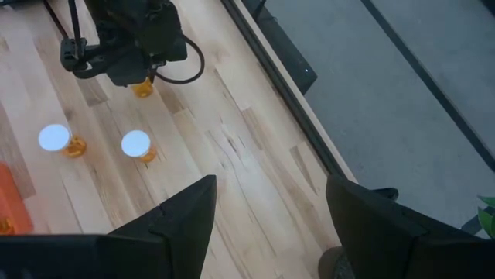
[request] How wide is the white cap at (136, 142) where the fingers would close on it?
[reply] approx. 0.046 metres
